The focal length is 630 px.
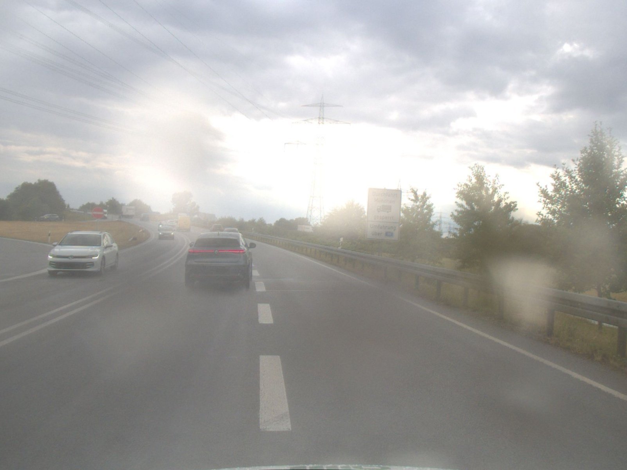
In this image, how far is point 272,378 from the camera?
6770 millimetres

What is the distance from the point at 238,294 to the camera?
16015mm

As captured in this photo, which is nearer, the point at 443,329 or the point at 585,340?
the point at 585,340

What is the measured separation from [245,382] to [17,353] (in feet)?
11.4

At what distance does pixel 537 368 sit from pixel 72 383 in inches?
204

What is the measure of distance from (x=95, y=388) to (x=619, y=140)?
16566 mm

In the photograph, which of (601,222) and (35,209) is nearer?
(601,222)

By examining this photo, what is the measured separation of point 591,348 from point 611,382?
1956mm

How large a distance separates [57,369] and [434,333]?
223 inches

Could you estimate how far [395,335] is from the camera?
998 centimetres

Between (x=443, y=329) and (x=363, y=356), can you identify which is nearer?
(x=363, y=356)

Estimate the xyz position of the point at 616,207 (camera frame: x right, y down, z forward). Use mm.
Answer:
(8321, -718, 17459)

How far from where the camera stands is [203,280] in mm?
16012

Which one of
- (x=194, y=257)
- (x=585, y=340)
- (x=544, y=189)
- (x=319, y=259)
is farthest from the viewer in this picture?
(x=319, y=259)

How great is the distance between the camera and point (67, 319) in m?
11.2

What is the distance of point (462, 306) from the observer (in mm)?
13950

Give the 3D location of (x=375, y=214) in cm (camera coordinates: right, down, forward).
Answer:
(287, -93, 2947)

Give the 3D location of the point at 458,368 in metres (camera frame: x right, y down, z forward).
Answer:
(1.68, 1.48, 7.36)

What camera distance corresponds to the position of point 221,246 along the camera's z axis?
16.0 meters

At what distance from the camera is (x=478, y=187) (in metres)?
29.0

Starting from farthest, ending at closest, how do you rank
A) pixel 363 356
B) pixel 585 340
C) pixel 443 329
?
1. pixel 443 329
2. pixel 585 340
3. pixel 363 356

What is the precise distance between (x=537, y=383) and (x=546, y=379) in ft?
0.77

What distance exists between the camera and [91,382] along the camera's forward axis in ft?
21.6
